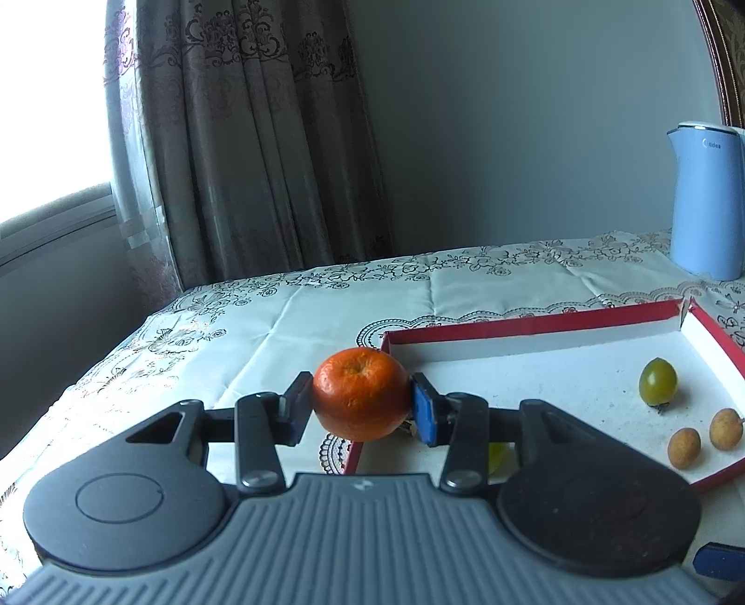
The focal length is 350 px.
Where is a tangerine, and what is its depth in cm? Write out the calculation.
Pixel: (361, 387)
Edges: (314, 399), (409, 389)
Size in the image = sqrt((409 - 314)**2 + (399 - 389)**2) = 96 px
Actual size ~ 3.7 cm
Depth = focal length * actual size / size in the image = 350 * 3.7 / 96 = 13.5 cm
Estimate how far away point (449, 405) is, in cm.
10.2
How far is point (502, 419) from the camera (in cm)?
9.3
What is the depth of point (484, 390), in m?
0.26
